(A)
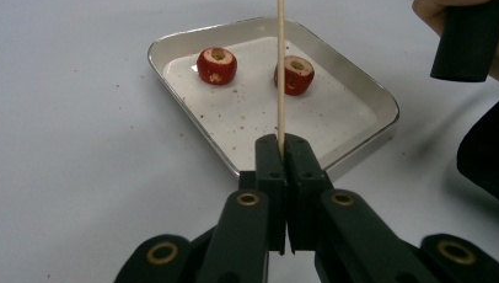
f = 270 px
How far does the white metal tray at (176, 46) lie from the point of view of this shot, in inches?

8.2in.

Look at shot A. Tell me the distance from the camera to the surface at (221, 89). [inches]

7.8in.

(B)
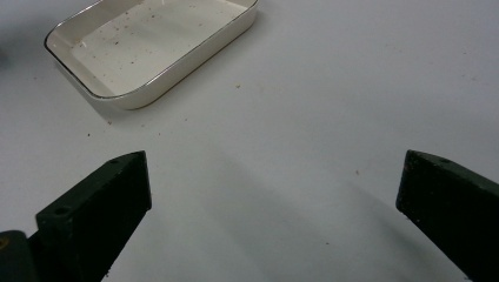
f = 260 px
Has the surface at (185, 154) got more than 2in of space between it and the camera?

Yes.

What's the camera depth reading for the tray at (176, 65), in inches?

6.5in.

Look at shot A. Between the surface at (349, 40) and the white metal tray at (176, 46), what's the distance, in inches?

7.6in.

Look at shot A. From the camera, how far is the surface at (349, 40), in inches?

11.6in.

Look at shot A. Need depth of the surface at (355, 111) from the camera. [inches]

8.4in.

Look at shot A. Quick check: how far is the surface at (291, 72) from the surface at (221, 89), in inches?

2.1in.

